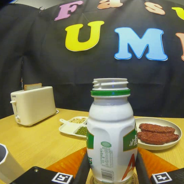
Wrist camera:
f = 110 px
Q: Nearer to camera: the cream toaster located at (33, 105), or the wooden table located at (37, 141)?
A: The wooden table, by the look of it.
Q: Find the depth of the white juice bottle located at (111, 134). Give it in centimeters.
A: Maybe 8.7cm.
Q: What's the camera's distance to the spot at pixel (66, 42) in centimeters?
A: Estimated at 84.8cm.
